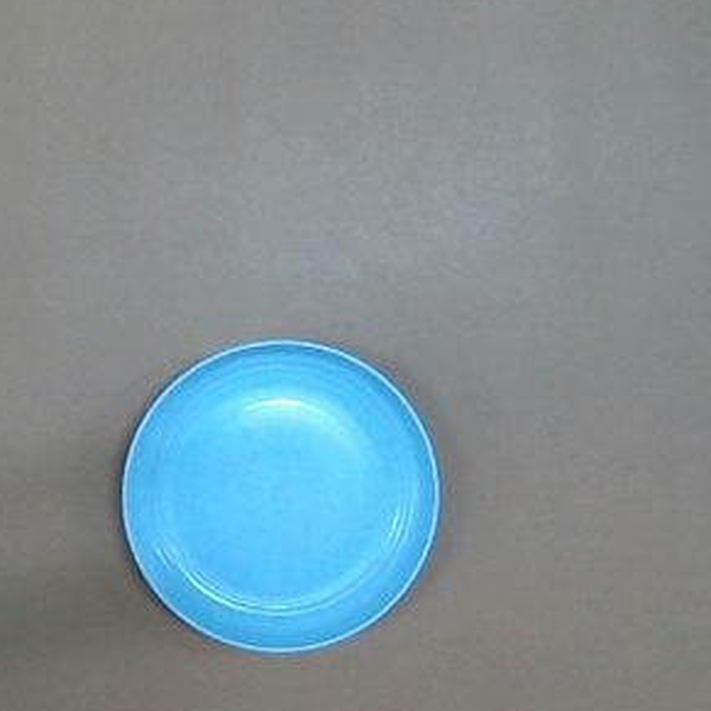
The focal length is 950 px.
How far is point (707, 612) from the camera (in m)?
0.63
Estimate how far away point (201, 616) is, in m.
0.60
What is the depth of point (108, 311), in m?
0.60
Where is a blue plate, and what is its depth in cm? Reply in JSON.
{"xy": [279, 499], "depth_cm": 61.0}
